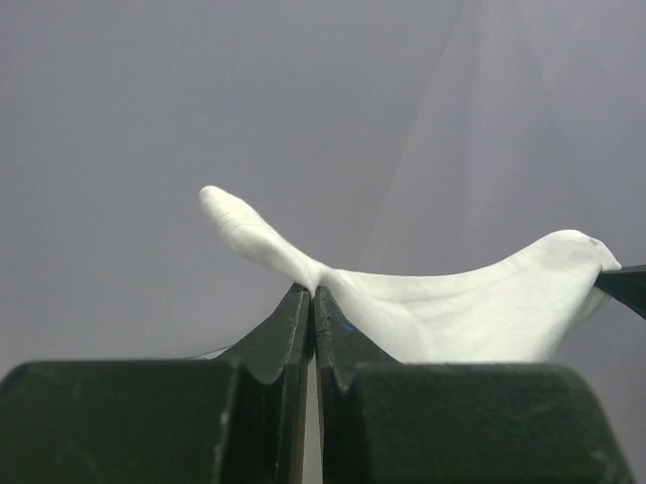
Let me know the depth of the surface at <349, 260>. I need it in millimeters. The depth is 1110 mm.
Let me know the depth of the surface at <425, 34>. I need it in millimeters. The depth is 840 mm.
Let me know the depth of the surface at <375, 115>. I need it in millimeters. The depth is 874 mm.
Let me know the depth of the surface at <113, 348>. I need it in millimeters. The depth is 752 mm.
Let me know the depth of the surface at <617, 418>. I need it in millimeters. The depth is 701 mm.
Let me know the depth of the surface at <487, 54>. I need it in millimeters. The depth is 816 mm.
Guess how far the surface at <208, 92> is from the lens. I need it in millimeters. Looks like 619 mm.
